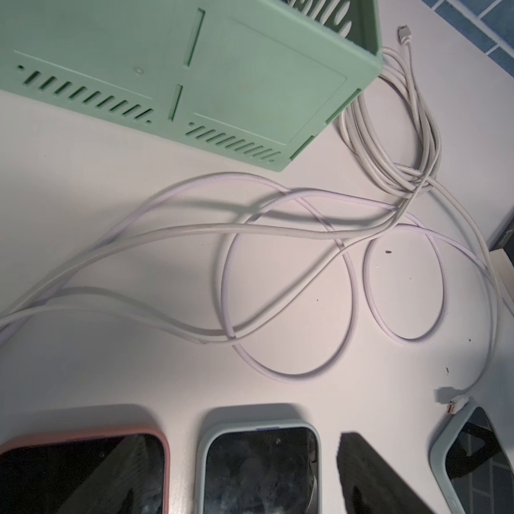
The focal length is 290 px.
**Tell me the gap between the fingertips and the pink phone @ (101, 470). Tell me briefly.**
The fingertips are 4.2 cm from the pink phone.

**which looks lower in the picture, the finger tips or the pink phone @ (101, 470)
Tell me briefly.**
The pink phone @ (101, 470) is lower in the picture.

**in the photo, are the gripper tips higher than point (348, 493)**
Yes.

